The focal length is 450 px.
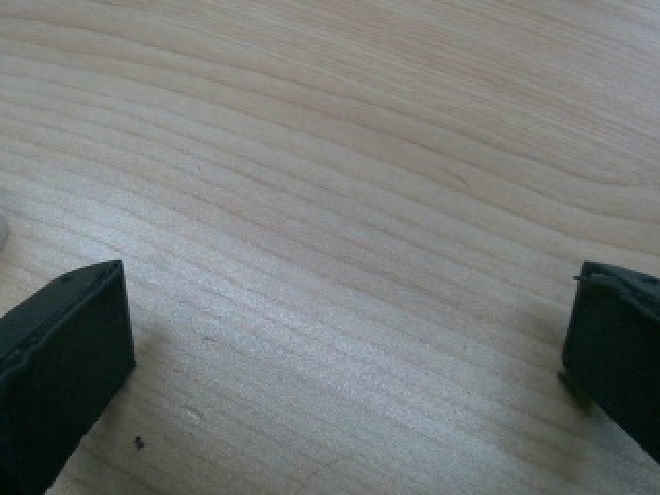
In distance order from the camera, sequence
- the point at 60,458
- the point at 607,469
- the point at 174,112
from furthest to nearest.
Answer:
the point at 174,112, the point at 607,469, the point at 60,458

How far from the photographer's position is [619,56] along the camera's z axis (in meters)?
0.139

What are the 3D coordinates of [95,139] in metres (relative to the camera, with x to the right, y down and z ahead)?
(-0.064, -0.030, 0.119)

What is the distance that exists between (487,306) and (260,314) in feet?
0.167

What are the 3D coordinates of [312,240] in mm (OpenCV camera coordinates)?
(-4, -2, 108)

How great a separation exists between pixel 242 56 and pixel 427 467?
4.72 inches

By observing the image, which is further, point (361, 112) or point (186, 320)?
point (361, 112)

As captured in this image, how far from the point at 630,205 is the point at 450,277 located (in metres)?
0.051

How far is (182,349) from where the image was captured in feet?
0.312

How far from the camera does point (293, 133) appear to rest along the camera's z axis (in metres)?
0.122

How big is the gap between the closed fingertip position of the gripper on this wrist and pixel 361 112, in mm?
47

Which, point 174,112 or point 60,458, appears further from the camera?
point 174,112

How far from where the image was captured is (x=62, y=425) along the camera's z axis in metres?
0.062

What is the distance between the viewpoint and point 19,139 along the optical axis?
0.387 ft

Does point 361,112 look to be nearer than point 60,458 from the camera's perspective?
No

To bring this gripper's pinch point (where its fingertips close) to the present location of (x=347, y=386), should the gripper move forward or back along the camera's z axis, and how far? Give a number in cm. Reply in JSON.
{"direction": "back", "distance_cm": 2.0}

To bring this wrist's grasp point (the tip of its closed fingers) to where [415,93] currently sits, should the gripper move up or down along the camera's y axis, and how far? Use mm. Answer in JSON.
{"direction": "up", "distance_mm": 51}

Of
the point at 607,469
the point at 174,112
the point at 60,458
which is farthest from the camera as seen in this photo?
the point at 174,112

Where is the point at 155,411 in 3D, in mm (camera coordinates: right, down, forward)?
(-35, 33, 89)

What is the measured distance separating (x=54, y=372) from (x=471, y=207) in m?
0.095

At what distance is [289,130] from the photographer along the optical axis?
122 mm

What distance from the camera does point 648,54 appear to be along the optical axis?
5.50 inches

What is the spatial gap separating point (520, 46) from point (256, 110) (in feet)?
0.274

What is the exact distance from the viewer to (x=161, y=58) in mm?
133

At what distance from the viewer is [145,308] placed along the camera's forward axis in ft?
0.323

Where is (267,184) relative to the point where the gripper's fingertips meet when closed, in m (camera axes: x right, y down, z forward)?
(-0.019, -0.023, 0.002)
